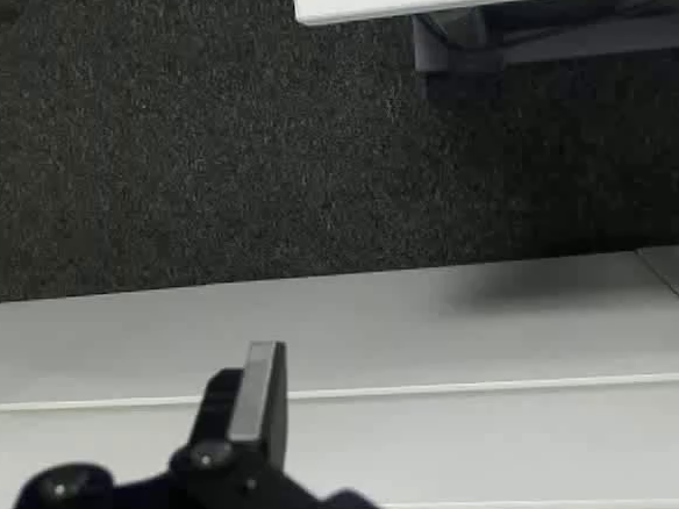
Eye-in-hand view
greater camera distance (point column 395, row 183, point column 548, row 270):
point column 395, row 183
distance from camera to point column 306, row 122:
1.49 m
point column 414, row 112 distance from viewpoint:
1.45 m
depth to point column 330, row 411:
0.67 m
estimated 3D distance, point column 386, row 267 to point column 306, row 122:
0.29 m
